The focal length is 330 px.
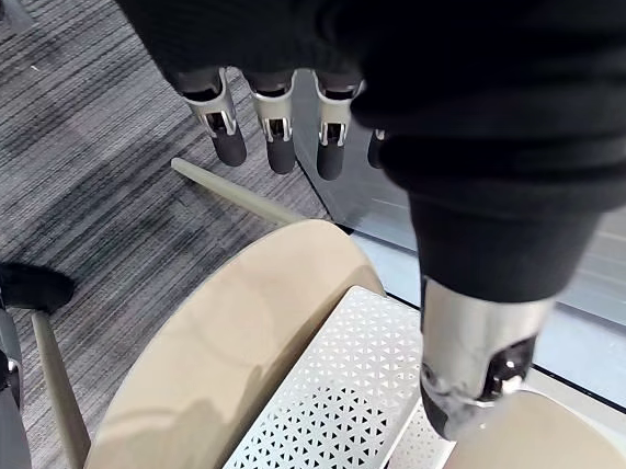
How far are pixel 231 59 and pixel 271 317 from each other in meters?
0.278

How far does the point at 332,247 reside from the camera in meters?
0.342

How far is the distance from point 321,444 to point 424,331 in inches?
10.21

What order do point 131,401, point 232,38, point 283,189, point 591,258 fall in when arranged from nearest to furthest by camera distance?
point 232,38
point 131,401
point 591,258
point 283,189

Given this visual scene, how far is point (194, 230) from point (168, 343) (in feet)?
1.524

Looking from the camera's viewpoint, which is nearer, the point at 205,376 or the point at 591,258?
the point at 205,376

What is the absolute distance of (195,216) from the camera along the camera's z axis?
694 mm

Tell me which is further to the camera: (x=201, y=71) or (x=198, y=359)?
(x=198, y=359)

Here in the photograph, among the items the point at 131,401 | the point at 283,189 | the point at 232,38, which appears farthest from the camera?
the point at 283,189

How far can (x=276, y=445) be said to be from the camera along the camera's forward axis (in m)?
0.295

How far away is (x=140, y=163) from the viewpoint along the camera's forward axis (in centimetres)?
61.1

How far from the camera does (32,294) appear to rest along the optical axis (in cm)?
54.0

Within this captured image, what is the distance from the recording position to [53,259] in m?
0.564

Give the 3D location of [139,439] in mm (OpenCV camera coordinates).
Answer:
(-137, 162, 260)

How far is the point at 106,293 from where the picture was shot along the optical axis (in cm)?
62.5

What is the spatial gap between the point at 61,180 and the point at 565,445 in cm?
82.0

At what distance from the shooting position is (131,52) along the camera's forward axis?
22.16 inches

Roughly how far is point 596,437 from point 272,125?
53.8 centimetres

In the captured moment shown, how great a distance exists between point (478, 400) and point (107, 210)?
0.666 meters

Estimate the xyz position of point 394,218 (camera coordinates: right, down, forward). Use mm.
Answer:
(178, -35, 722)

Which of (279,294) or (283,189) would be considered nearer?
(279,294)

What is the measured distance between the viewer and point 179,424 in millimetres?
282

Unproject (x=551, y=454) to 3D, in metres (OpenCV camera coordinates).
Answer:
(0.300, 0.276, 0.402)
